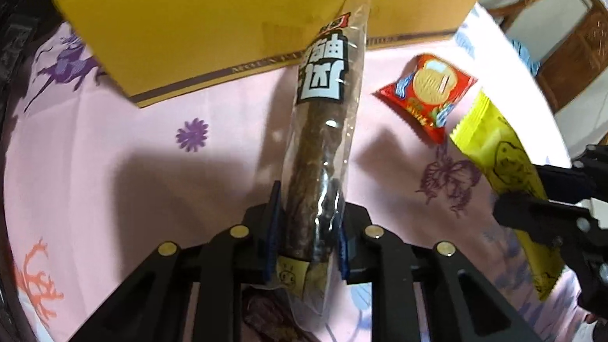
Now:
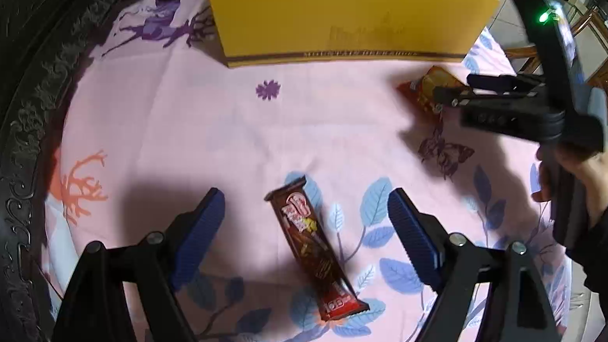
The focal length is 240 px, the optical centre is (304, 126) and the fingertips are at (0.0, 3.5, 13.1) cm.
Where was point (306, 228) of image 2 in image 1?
[283, 337]
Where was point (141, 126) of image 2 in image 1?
[64, 205]
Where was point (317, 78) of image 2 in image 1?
[257, 103]
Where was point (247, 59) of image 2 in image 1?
[159, 93]
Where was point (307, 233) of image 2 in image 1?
out of view
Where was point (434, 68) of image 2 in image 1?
[424, 56]
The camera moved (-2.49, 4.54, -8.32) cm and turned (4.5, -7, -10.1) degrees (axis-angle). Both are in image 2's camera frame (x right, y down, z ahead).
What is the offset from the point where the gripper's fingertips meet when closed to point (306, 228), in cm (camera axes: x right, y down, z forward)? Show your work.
Same point in image 1: (283, 337)
Lens distortion: too large to triangulate
Depth ≈ 17.2 cm
Right of the camera ≈ 0.1 cm
Down from the camera ≈ 7.8 cm
Offset = (right, down, depth) - fingertips = (0.1, 7.8, 17.2) - (0.0, 3.5, 13.1) = (0.1, 4.3, 4.1) cm
Would closing now pinch that exact spot? no
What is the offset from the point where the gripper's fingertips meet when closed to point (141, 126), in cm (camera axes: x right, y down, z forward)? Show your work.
Same point in image 1: (64, 205)
Lens distortion: too large to triangulate
Depth ≈ 22.7 cm
Right of the camera ≈ -18.5 cm
Down from the camera ≈ 0.0 cm
Offset = (right, down, depth) - fingertips = (-18.5, 0.0, 22.7) - (0.0, 3.5, 13.1) = (-18.5, -3.5, 9.6) cm
Would closing now pinch that exact spot? no
